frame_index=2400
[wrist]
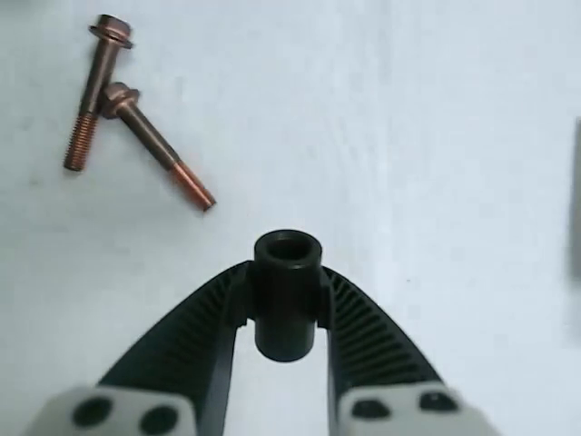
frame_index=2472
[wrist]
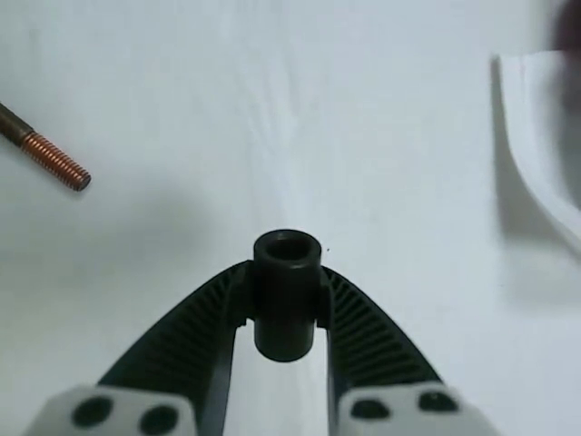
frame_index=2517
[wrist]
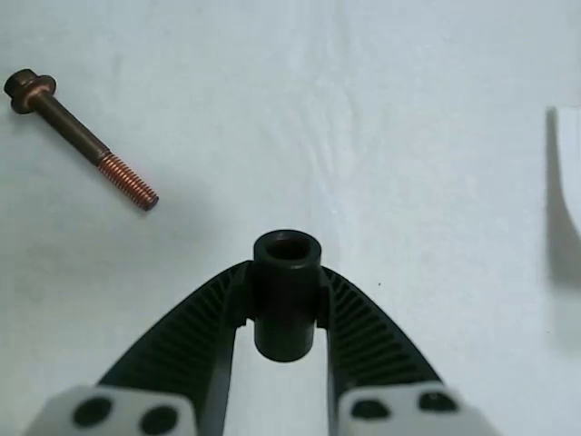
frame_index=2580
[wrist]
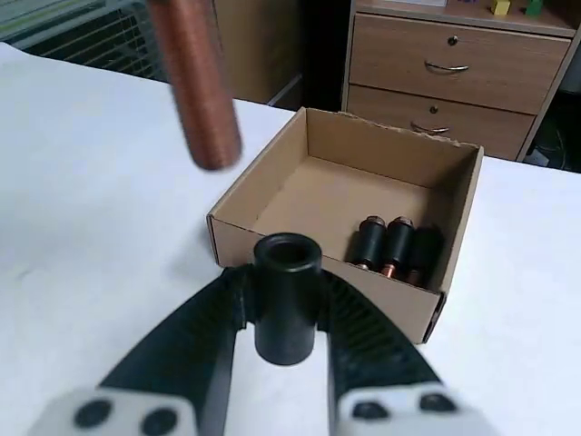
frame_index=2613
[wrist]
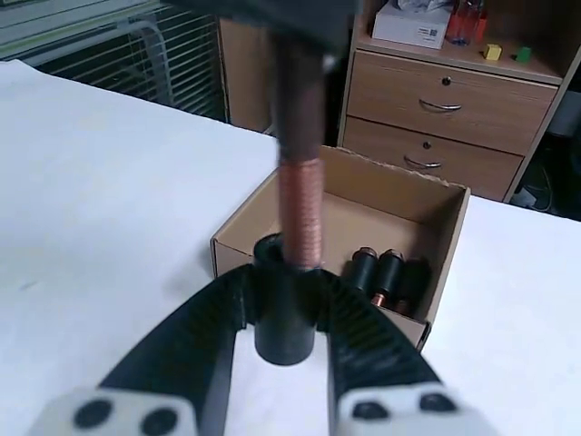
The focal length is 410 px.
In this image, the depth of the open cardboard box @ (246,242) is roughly 33 cm.
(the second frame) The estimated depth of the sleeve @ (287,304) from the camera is 12 cm.
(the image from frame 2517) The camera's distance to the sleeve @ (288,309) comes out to 12 cm.
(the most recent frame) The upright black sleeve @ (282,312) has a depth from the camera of 12 cm.
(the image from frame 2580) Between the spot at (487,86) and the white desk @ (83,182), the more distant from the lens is the spot at (487,86).
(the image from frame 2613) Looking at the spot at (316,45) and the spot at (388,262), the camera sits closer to the spot at (316,45).
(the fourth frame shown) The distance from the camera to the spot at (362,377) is 8 cm.
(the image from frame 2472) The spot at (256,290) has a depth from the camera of 12 cm.
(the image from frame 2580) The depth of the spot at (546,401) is 23 cm.
